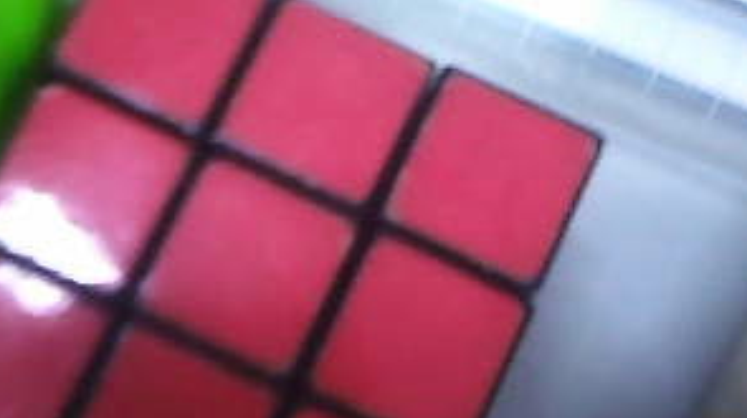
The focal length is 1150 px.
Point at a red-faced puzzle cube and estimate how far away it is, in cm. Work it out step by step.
Location: (264, 236)
Edges: (4, 154), (493, 394)
Size in pixels = √((493 − 4)² + (394 − 154)²) = 545 px
True size ≈ 5.5 cm
Distance = focal length × true size / size in pixels = 1150 × 5.5 / 545 = 11.6 cm
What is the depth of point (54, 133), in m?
0.118
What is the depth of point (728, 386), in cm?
11.8
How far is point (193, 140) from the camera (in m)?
0.119
